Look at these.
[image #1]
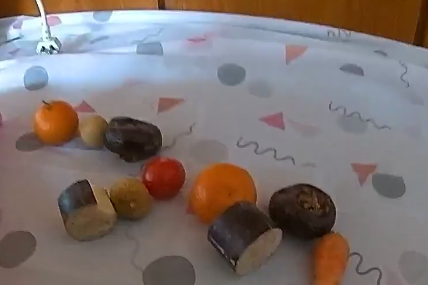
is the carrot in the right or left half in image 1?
Right.
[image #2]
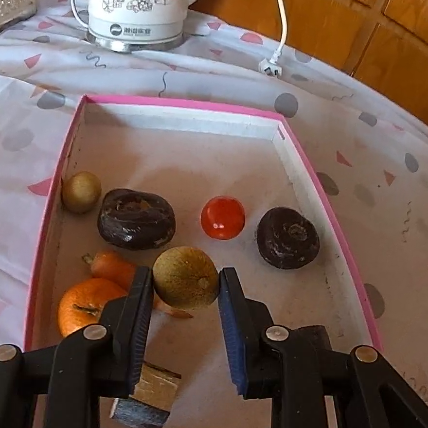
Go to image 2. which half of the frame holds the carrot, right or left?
Left.
